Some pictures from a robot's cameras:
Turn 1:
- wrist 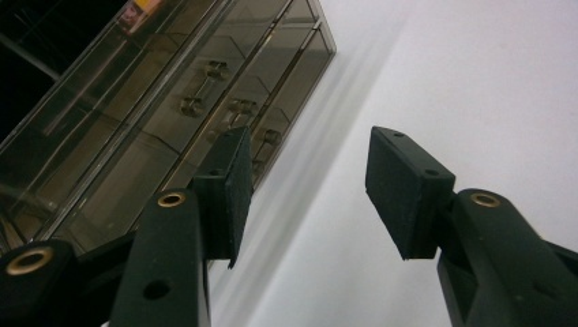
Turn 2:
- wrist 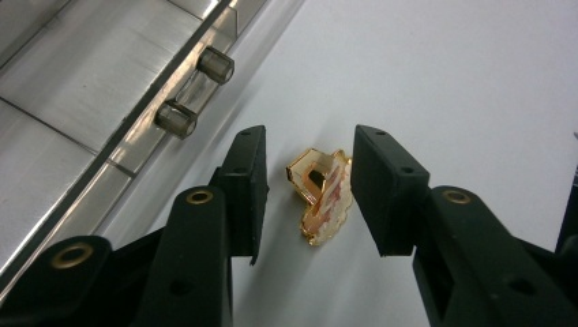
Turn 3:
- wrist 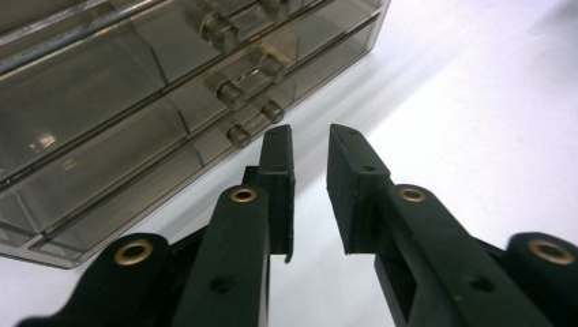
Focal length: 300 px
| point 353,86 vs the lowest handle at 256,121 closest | the lowest handle at 256,121 |
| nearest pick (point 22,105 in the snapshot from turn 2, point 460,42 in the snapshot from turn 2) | point 22,105 in the snapshot from turn 2 |
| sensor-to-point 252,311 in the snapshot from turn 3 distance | 45 mm |
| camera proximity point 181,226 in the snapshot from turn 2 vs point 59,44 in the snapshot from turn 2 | point 181,226 in the snapshot from turn 2 |
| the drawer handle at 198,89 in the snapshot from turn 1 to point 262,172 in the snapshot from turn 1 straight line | 84 mm |
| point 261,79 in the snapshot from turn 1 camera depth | 198 mm |
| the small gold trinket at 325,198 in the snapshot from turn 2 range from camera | 111 mm |
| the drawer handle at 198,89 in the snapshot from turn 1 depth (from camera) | 160 mm |
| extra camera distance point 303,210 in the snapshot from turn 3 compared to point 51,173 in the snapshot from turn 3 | 66 mm |
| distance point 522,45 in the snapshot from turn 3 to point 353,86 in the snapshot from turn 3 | 155 mm |
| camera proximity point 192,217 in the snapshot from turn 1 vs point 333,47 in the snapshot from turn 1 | point 192,217 in the snapshot from turn 1 |
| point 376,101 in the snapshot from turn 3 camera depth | 207 mm |
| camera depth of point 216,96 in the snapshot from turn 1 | 171 mm |
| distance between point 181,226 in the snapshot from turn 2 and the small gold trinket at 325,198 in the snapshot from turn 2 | 60 mm |
